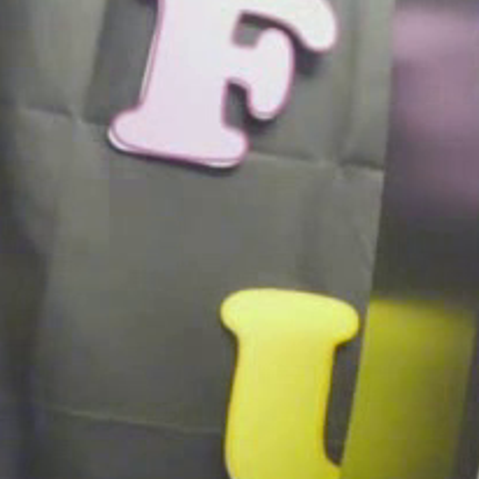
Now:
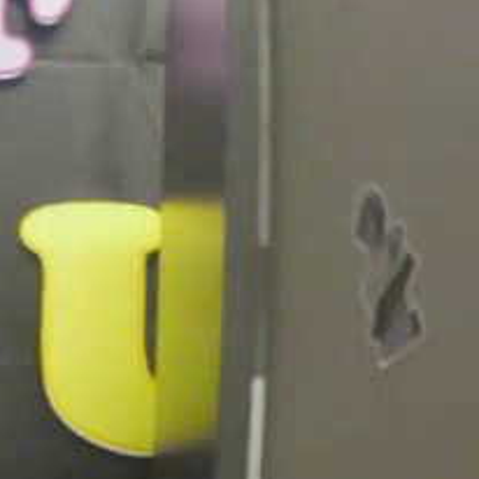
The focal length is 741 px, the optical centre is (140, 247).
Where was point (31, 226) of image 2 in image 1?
[231, 307]
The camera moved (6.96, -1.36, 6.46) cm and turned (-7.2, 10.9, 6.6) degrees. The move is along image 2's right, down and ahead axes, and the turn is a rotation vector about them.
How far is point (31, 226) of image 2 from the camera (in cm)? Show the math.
In image 1: (231, 307)
Lens distortion: too large to triangulate
Estimated depth ≈ 80.7 cm
